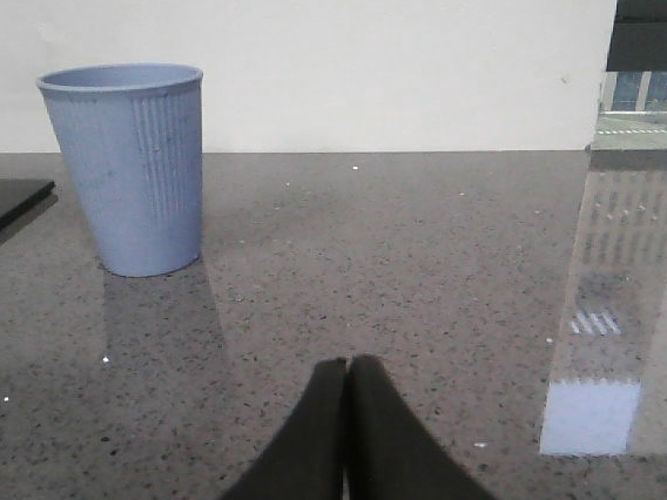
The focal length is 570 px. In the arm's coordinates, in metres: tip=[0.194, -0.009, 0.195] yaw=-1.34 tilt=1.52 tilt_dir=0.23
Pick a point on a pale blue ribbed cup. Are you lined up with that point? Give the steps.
Pale blue ribbed cup: pixel (129, 169)
Spot straight below the gripper: below the image
Error right in the image ≈ -0.111 m
Error up in the image ≈ 0.192 m
Image right, in the arm's axes = (cos(yaw), sin(yaw)) = (cos(-1.34), sin(-1.34)) = (0.229, -0.973)
Image up, in the arm's axes = (-sin(yaw), cos(yaw)) = (0.973, 0.229)
Move = error right · image right + error up · image up = -0.111 · (0.229, -0.973) + 0.192 · (0.973, 0.229) = (0.161, 0.152) m
Goal = tip + move = (0.194, -0.009) + (0.161, 0.152) = (0.355, 0.143) m
Length of the move = √(0.161² + 0.152²) = 0.221 m
Lined up (within 0.02 m)? 0.221 ≥ 0.02, so no
